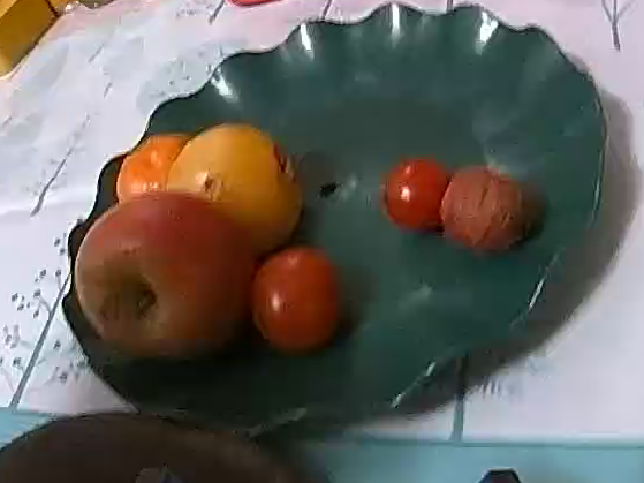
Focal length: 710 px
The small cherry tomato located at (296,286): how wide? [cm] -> 3.0 cm or so.
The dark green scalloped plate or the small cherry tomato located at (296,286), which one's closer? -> The nearer one is the small cherry tomato.
